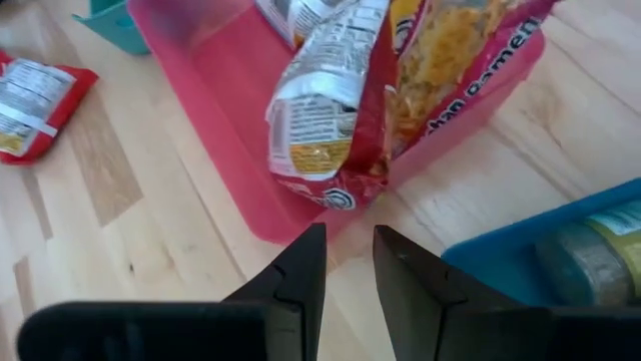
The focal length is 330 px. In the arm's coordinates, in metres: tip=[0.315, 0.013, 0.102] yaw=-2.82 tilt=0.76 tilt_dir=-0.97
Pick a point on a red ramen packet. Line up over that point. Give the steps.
Red ramen packet: at (43, 90)
Spot straight below the gripper: (381, 272)
Error right in the image ≈ -0.306 m
Error up in the image ≈ 0.172 m
Image right, in the arm's axes = (cos(yaw), sin(yaw)) = (cos(-2.82), sin(-2.82)) = (-0.949, -0.316)
Image up, in the arm's axes = (-sin(yaw), cos(yaw)) = (0.316, -0.949)
Move = error right × image right + error up × image up = -0.306 × (-0.949, -0.316) + 0.172 × (0.316, -0.949) = (0.345, -0.067) m
New position = tip + move = (0.315, 0.013) + (0.345, -0.067) = (0.660, -0.054) m
Distance to move = √(0.345² + (-0.067)²) = 0.351 m
Lined up before the move (within 0.02 m)? 0.351 ≥ 0.02, so no
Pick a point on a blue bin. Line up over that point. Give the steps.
Blue bin: at (110, 21)
Spot straight below the gripper: (381, 272)
Error right in the image ≈ -0.219 m
Error up in the image ≈ 0.215 m
Image right, in the arm's axes = (cos(yaw), sin(yaw)) = (cos(-2.82), sin(-2.82)) = (-0.949, -0.316)
Image up, in the arm's axes = (-sin(yaw), cos(yaw)) = (0.316, -0.949)
Move = error right × image right + error up × image up = -0.219 × (-0.949, -0.316) + 0.215 × (0.316, -0.949) = (0.276, -0.135) m
New position = tip + move = (0.315, 0.013) + (0.276, -0.135) = (0.591, -0.122) m
Distance to move = √(0.276² + (-0.135)²) = 0.307 m
Lined up before the move (within 0.02 m)? 0.307 ≥ 0.02, so no
